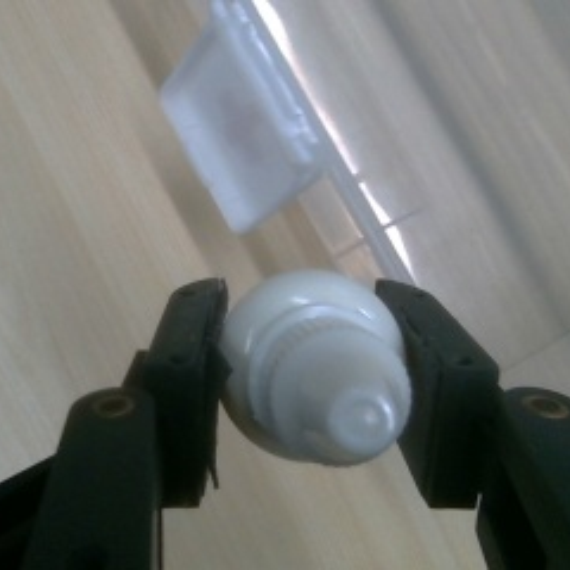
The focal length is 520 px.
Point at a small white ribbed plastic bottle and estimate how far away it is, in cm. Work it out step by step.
Position in the image: (317, 362)
Edge pixels: (230, 372), (405, 364)
Size in pixels = sqrt((405 - 230)^2 + (372 - 364)^2) = 175 px
Real size: about 2.7 cm
Depth = focal length * real size / size in pixels = 520 * 2.7 / 175 = 8.0 cm
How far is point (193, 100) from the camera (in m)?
0.209
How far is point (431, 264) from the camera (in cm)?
26.4
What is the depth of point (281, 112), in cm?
16.7
